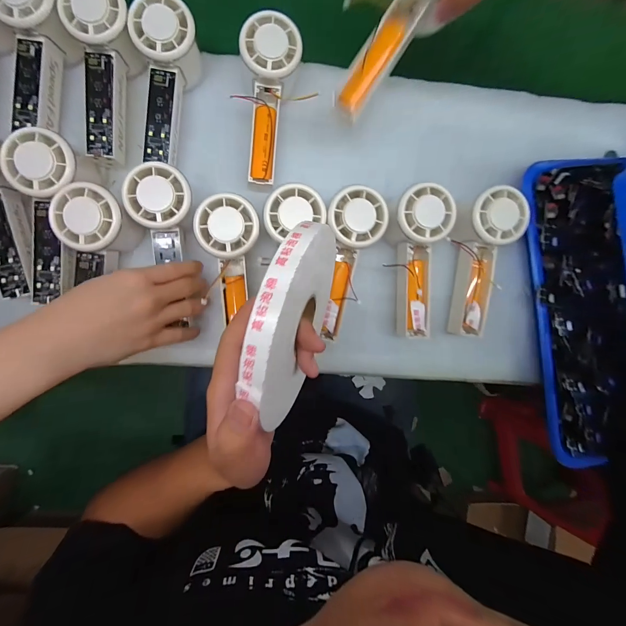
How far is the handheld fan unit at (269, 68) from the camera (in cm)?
32.0
